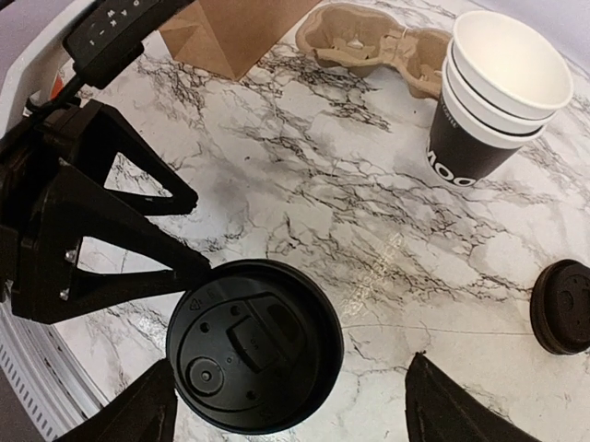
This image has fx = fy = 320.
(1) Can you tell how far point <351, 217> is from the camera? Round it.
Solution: 27cm
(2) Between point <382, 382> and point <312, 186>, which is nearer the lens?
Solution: Point <382, 382>
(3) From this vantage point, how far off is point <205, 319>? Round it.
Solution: 14cm
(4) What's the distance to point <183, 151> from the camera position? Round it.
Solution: 32cm
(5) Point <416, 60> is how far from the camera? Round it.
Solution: 29cm
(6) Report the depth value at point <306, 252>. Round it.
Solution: 27cm
